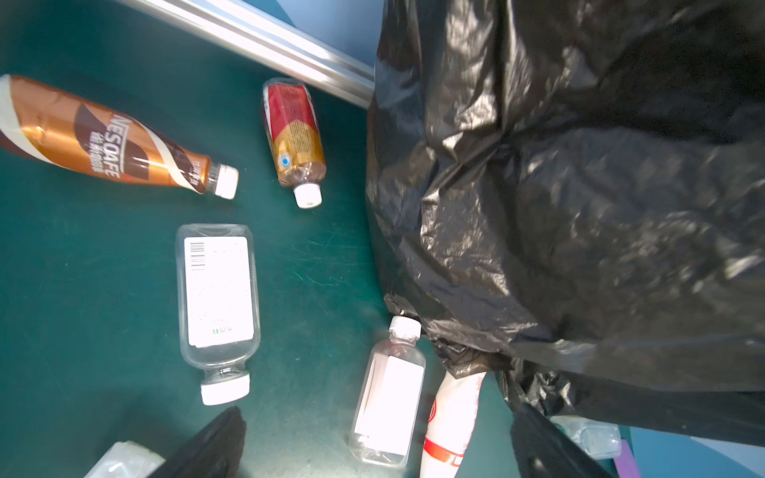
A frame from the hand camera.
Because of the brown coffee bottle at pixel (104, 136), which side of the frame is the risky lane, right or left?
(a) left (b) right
a
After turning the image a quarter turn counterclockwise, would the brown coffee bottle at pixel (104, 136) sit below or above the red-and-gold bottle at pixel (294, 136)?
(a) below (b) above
a
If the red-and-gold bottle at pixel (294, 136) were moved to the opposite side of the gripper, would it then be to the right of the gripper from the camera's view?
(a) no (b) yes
b
